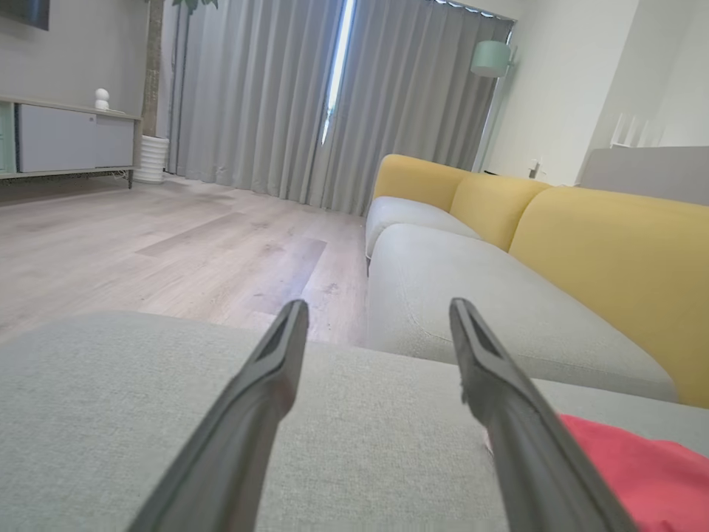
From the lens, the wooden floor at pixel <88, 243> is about 5 ft away.
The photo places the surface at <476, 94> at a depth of 11 ft.
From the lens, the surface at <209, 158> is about 12 ft away.
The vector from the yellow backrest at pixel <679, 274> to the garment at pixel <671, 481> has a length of 2 ft.
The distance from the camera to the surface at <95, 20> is 8 ft.
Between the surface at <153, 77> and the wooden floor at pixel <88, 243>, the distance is 6 ft.
